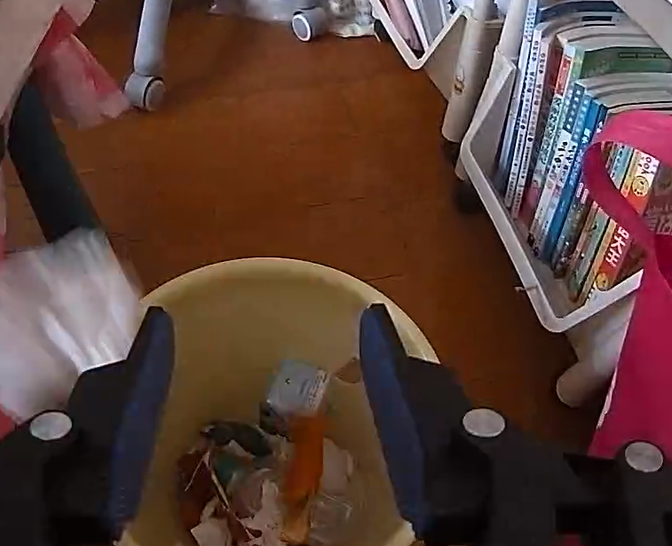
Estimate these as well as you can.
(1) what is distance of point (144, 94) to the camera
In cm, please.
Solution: 76.0cm.
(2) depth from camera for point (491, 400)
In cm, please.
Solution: 57.3cm.
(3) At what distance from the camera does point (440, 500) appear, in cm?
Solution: 7.3cm.
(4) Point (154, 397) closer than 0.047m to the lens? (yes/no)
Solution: No.
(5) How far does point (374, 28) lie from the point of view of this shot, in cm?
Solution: 90.6cm.
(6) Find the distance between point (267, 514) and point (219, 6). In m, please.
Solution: 0.886m.
